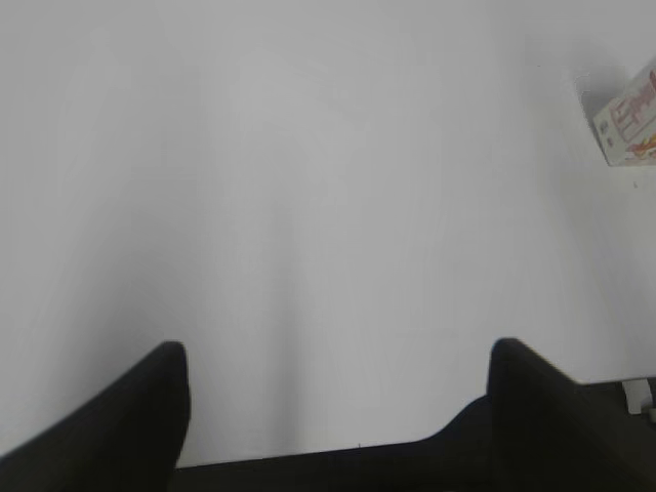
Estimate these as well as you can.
From the lens, point x=302, y=299 is about 14 inches away.
Point x=622, y=119 is at a depth of 17 inches.
Depth-wise, of point x=337, y=396 and point x=571, y=75, the nearer is point x=337, y=396.
The distance from the camera to point x=554, y=192 is 16 inches.
Given point x=281, y=176 and point x=395, y=359, the farther one from the lens is point x=281, y=176.
The segment joining point x=554, y=192 and point x=622, y=119 has a length of 3 inches.
The distance from point x=281, y=176 to point x=395, y=359 is 6 inches.
distance from point x=302, y=299 to point x=337, y=396 is roughly 3 inches
